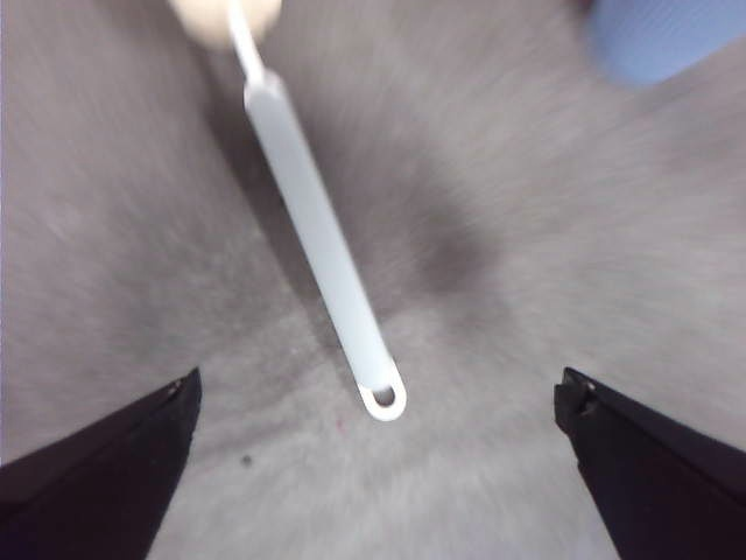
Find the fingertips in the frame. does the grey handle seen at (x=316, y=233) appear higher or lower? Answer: higher
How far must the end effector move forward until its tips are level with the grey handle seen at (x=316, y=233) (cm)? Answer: approximately 12.7 centimetres
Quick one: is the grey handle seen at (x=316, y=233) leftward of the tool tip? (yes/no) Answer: yes
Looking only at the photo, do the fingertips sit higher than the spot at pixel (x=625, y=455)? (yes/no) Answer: yes
